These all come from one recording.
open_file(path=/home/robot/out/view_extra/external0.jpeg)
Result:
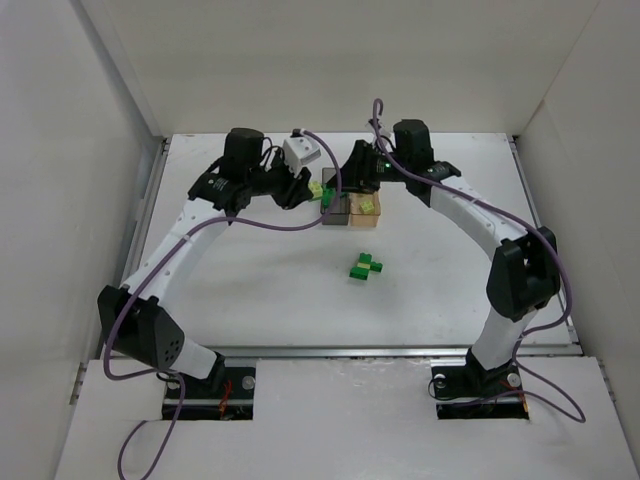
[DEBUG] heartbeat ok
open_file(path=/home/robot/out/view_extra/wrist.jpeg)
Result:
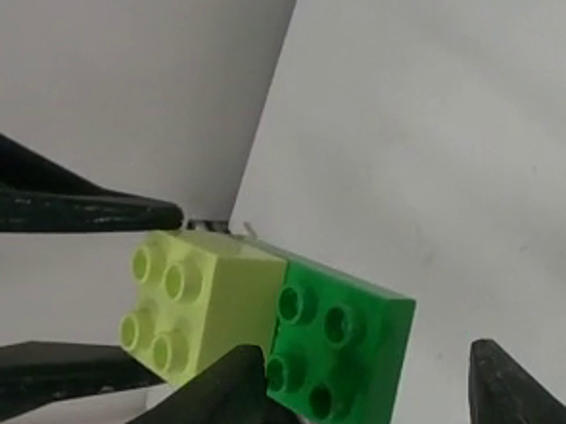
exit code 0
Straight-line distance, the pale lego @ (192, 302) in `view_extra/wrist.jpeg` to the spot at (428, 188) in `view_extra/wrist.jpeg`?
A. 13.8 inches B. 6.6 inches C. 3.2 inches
A.

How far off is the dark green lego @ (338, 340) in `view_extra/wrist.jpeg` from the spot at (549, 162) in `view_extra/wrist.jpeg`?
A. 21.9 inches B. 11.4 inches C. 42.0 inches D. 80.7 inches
B.

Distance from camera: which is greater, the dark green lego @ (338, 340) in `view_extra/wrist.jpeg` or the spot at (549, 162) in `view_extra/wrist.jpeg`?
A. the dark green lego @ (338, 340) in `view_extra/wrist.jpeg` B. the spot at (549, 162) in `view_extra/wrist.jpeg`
B.

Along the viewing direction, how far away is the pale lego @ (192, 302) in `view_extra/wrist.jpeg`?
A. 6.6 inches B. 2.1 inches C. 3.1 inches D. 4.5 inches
A.

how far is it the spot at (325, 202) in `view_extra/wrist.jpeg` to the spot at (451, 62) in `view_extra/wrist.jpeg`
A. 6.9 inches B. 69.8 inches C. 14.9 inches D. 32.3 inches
A.

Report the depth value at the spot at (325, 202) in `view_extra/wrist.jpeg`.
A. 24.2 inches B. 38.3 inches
A.

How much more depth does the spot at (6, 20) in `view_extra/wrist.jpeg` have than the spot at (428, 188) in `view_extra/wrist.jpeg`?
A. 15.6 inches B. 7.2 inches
B.

